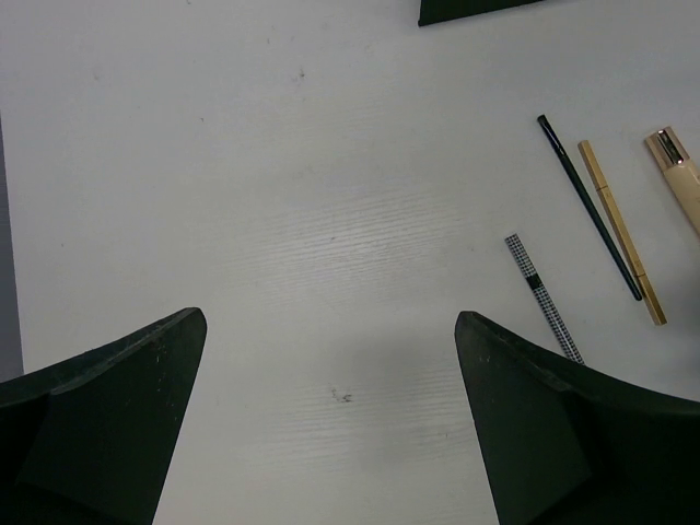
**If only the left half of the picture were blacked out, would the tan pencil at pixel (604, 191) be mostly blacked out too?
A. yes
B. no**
B.

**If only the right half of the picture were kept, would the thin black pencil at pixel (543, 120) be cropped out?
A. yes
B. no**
B.

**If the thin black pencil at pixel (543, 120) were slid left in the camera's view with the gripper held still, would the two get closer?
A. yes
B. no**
A.

